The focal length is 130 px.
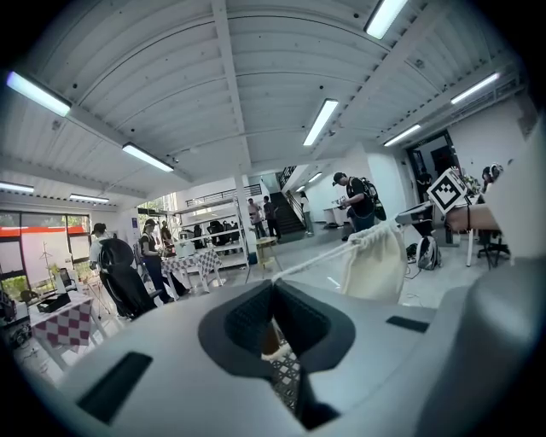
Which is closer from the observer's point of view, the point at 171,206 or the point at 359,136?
the point at 359,136

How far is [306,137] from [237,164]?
7.058 feet

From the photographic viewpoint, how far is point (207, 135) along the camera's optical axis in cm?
205.0

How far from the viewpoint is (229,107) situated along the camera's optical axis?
1.565m

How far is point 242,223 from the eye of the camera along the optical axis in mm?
3669

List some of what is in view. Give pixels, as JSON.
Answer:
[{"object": "bag", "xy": [374, 263]}, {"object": "cord", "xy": [311, 263]}]

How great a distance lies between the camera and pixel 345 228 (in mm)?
4033

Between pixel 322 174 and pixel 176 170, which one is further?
pixel 322 174

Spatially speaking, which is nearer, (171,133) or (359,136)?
(171,133)

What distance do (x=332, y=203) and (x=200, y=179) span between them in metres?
4.931

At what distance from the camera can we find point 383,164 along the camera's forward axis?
3.154m

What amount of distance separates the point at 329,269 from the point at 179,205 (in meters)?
5.913

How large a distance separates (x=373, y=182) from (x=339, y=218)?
191.6 cm

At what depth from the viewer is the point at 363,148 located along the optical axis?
3.085 m

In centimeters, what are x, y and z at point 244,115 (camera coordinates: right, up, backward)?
(-46.0, 172.1, -182.8)

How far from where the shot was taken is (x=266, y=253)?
3790mm

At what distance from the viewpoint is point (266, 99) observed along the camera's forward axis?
5.159 feet

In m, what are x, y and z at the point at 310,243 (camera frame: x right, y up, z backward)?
(1.259, -0.877, -4.063)
